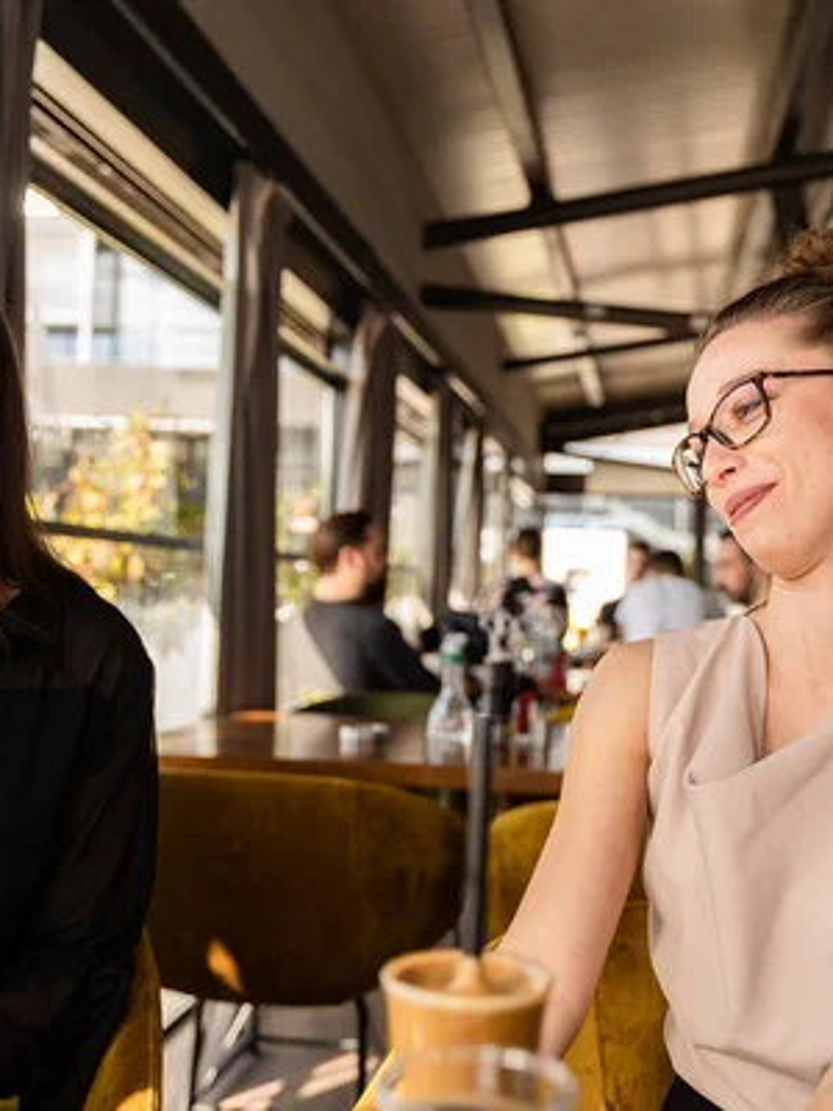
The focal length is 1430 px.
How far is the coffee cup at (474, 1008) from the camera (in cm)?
69.4
